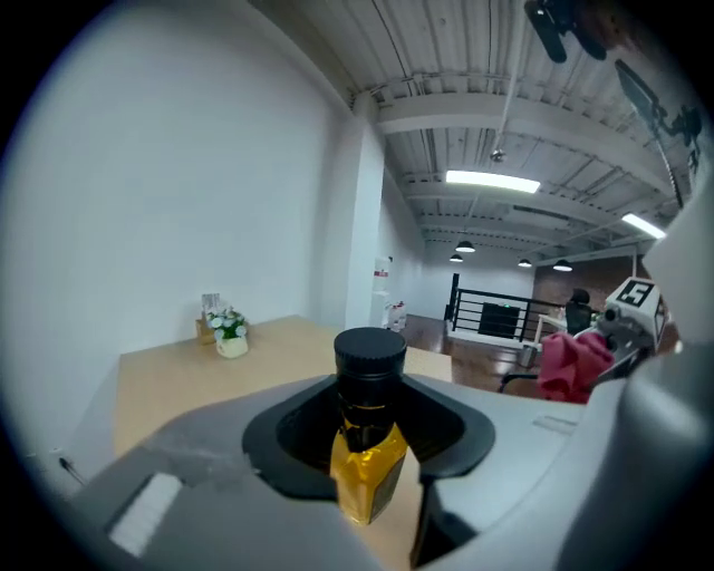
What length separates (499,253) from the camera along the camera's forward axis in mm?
3950

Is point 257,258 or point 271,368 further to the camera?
point 257,258

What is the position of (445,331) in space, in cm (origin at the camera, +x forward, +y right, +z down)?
(338.1, 186.2, 95.0)

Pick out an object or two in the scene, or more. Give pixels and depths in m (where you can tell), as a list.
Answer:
- black cap (369, 355): 0.080 m
- small yellow bottle (365, 474)

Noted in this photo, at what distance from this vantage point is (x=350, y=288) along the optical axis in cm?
139.2

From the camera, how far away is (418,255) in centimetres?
493.2

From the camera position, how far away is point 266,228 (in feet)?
2.909

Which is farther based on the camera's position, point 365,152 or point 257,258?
point 365,152

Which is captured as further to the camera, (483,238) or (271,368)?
(483,238)

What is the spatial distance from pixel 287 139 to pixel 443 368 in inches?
61.32

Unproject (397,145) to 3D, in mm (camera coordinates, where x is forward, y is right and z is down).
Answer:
(2042, 561, -2142)

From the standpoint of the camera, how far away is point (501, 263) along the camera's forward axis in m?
3.945

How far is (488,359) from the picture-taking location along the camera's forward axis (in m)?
2.107

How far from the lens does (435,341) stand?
2.818m

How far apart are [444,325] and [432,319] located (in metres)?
0.496

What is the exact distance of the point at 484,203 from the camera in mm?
2890

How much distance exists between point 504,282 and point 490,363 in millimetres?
3188

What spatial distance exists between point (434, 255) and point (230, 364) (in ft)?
16.894
